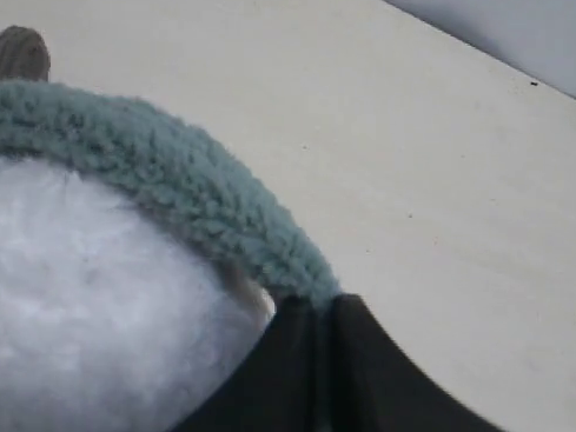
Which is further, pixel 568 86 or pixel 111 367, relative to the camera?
pixel 568 86

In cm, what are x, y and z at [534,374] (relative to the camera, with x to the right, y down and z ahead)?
(16.5, 10.7, 39.2)

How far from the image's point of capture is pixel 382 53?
430 millimetres

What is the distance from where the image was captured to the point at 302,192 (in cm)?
36.5

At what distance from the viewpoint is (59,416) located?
0.11 m

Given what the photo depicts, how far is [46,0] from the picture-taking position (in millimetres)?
338

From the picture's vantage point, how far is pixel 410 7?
0.46m

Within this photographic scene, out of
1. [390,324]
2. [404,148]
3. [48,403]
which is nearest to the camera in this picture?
[48,403]

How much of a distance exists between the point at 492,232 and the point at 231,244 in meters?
0.34

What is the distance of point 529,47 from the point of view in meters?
0.47

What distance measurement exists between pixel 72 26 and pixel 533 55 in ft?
1.16

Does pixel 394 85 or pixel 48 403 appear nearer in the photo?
pixel 48 403

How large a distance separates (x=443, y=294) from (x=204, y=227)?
0.29 m

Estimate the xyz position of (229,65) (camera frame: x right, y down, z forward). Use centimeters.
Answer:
(-3.8, -9.7, 37.4)

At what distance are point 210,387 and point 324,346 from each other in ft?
0.09

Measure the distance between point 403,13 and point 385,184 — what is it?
151 mm

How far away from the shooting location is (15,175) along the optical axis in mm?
123

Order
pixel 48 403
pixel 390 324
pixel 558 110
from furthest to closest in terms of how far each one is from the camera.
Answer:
1. pixel 558 110
2. pixel 390 324
3. pixel 48 403

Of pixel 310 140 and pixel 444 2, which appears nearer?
pixel 310 140

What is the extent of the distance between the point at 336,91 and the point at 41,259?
0.31 metres

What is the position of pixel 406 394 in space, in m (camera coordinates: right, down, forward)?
(0.016, 0.024, 0.078)

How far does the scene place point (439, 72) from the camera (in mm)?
447

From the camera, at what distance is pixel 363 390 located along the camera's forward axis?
80 mm
